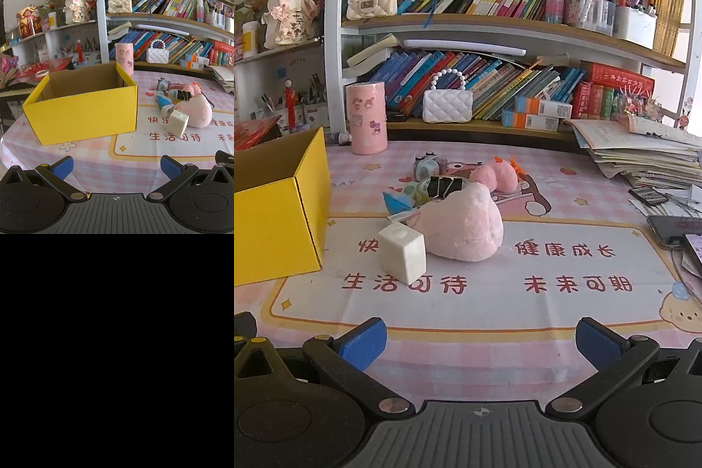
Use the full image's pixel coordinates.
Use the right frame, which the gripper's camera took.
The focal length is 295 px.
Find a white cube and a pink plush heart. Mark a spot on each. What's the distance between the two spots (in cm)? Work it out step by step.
White cube: pixel (403, 252), depth ~ 28.0 cm
Pink plush heart: pixel (465, 229), depth ~ 30.2 cm
Difference in the image plane ~ 6.4 cm
Depth difference = 30.2 - 28.0 = 2.2 cm
Straight-line distance = sqrt(difference in the image plane**2 + depth difference**2) = sqrt(6.4**2 + 2.2**2) = 6.8 cm
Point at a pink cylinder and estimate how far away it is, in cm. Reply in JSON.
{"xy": [366, 119], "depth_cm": 56.4}
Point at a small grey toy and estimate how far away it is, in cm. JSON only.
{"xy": [427, 166], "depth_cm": 48.3}
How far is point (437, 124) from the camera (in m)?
0.696
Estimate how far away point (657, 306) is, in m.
0.302
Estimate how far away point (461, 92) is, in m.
0.666
